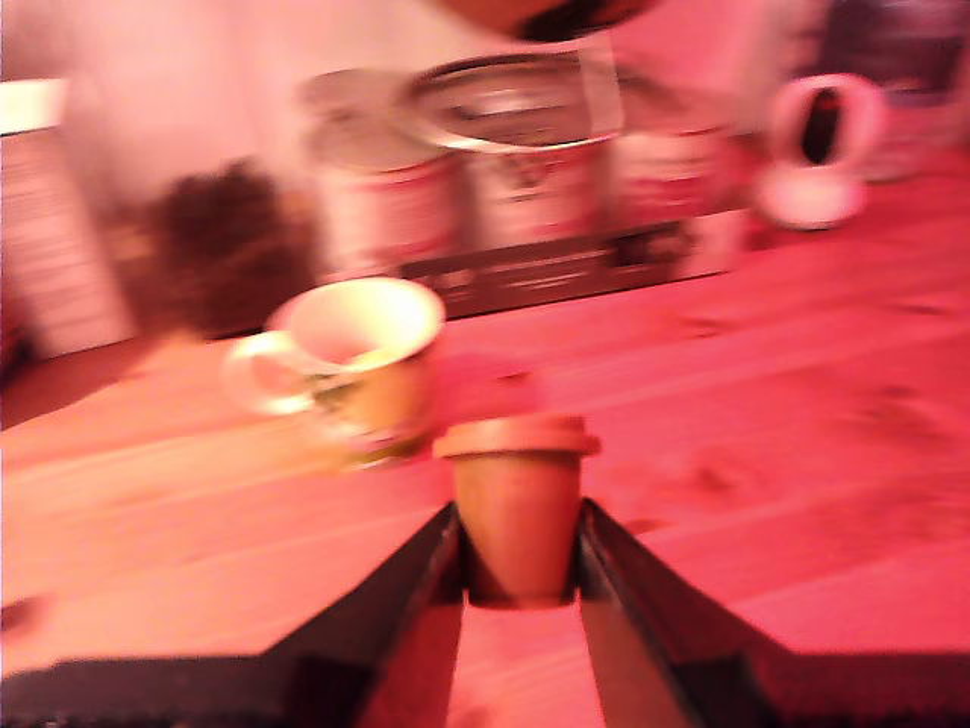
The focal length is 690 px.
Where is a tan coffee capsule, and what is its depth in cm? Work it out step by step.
Location: (517, 463)
Edges: (516, 417), (516, 607)
Apparent size = 607 − 417 = 190 px
True size ≈ 3.1 cm
Depth = focal length × true size / apparent size = 690 × 3.1 / 190 = 11.3 cm
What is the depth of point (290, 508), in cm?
37.0
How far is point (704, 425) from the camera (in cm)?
41.2
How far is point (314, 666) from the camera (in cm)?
6.3
